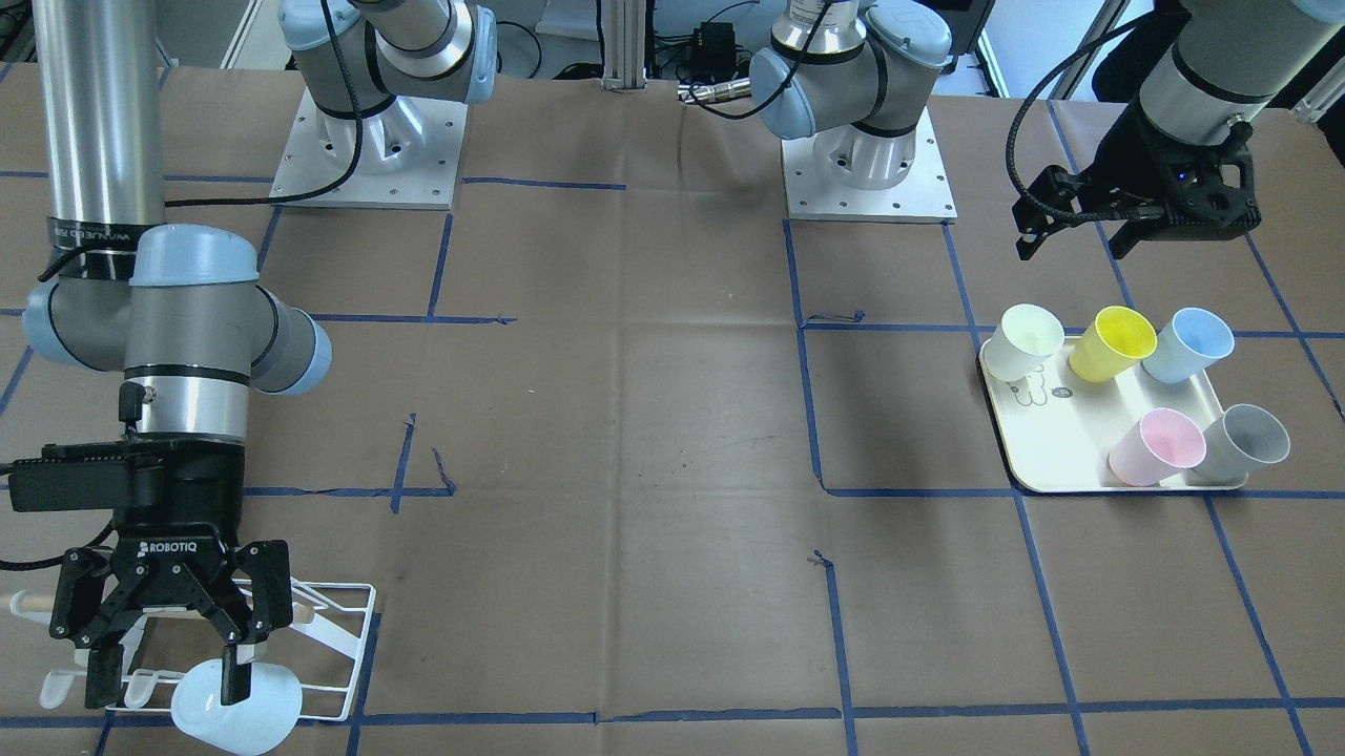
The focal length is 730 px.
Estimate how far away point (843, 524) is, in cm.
85.0
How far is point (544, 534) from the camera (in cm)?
82.6
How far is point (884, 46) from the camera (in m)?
0.922
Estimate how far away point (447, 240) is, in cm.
102.9
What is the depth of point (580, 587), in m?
0.798
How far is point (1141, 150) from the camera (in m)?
0.542
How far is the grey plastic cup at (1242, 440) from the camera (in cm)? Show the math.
Actual size ≈ 8.3 cm
Edges: (1242, 405), (1242, 474)
Size in the image = 474 − 405 = 69 px
Distance = focal length × actual size ÷ size in the image = 730 × 8.3 ÷ 69 = 87.8 cm
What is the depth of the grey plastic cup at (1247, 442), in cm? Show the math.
Actual size ≈ 10.1 cm
Edges: (1205, 442), (1289, 442)
Size in the image = 1289 − 1205 = 84 px
Distance = focal length × actual size ÷ size in the image = 730 × 10.1 ÷ 84 = 87.8 cm
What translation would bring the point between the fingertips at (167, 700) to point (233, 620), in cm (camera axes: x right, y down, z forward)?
4.8, -5.6, -0.6
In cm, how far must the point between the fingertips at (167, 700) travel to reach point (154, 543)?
10.4
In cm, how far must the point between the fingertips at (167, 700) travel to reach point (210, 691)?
10.9
